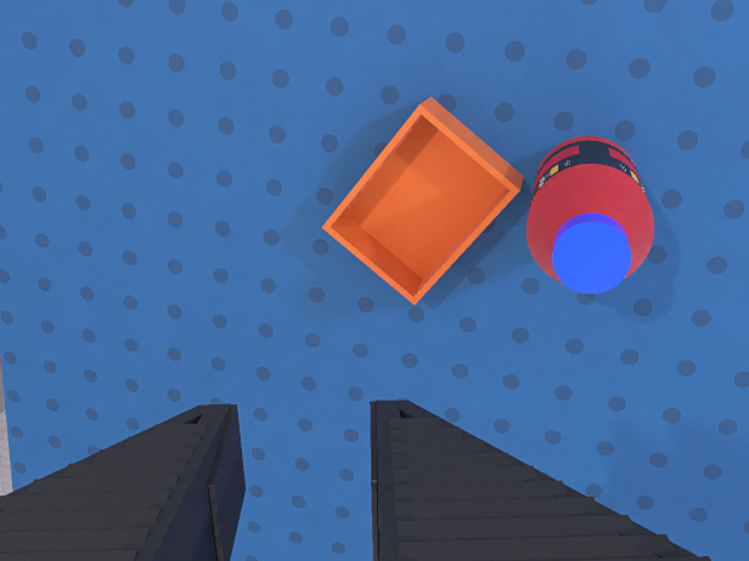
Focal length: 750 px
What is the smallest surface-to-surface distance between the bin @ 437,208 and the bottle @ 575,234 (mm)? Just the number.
6
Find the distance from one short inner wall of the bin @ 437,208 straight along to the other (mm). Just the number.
81
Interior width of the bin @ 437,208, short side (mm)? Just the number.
60
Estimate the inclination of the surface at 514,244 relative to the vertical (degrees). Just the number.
90
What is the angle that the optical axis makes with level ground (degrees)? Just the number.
65
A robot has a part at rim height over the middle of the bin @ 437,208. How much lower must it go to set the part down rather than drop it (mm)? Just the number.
30
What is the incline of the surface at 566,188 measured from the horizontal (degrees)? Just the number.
60
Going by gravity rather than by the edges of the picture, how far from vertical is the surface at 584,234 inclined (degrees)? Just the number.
90
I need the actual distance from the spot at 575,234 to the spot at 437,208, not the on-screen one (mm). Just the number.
146
